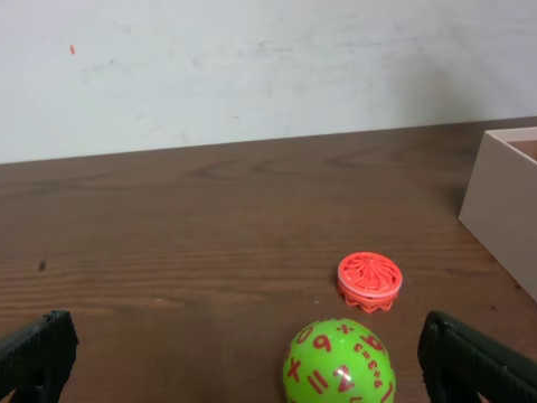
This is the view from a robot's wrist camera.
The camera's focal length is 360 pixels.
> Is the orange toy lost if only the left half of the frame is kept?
yes
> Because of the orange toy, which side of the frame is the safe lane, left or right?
left
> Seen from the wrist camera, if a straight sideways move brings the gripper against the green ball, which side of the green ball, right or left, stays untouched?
right
